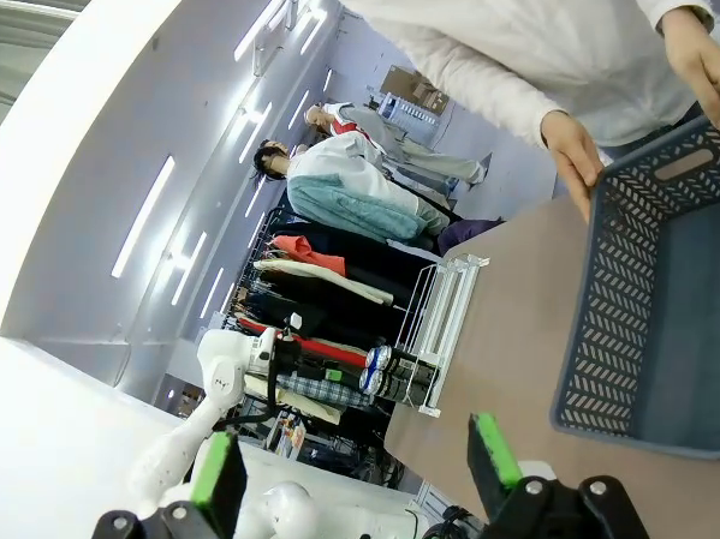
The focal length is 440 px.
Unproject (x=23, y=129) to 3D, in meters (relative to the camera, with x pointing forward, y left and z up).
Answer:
(1.450, 1.497, 0.638)

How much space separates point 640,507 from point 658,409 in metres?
0.109

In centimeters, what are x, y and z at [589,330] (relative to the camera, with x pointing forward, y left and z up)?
(41.2, -24.2, -6.3)

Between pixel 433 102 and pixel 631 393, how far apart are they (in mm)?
4987

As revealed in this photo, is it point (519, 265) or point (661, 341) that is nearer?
point (661, 341)

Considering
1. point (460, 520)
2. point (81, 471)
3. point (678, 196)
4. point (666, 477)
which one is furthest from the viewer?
point (81, 471)

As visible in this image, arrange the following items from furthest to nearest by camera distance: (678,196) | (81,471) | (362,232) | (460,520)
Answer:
(362,232) > (81,471) > (460,520) > (678,196)

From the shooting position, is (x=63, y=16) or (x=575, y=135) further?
(x=63, y=16)

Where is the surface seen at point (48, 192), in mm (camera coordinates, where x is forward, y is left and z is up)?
(1517, 1339, 341)

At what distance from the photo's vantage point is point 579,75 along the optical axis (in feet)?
1.808

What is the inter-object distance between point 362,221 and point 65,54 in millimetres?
1631

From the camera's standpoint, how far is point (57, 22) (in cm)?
176.0

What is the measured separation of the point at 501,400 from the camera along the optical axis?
687 mm

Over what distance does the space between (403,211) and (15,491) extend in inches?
69.31

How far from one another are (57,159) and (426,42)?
5.521 ft

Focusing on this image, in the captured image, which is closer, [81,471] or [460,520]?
[460,520]

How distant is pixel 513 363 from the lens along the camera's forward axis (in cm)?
69.8

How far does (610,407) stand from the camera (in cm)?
40.8

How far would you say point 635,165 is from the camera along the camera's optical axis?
41.1cm

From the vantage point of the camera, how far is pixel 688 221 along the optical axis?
42.6cm

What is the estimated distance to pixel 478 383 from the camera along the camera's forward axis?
2.549 feet

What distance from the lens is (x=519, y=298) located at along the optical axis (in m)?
0.757

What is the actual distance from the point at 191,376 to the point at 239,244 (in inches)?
64.29
